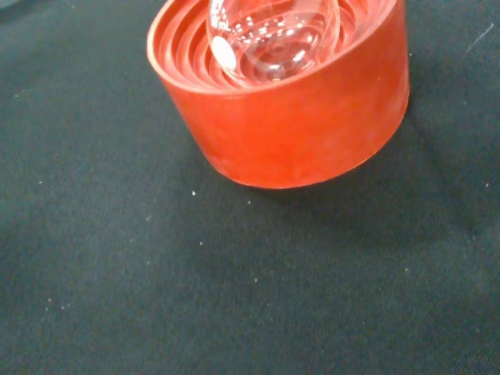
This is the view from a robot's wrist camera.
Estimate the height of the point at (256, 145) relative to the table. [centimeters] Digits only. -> 2.5
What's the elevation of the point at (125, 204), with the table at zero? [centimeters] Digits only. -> 0.0
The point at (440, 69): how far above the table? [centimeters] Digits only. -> 0.0
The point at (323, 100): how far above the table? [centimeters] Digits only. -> 3.7
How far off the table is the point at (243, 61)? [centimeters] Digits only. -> 3.9
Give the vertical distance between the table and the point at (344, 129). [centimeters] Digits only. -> 2.0
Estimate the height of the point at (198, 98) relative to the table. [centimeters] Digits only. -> 4.5
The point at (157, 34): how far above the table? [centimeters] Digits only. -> 4.7
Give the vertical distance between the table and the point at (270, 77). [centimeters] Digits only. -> 3.3
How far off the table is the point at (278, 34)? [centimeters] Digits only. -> 4.2
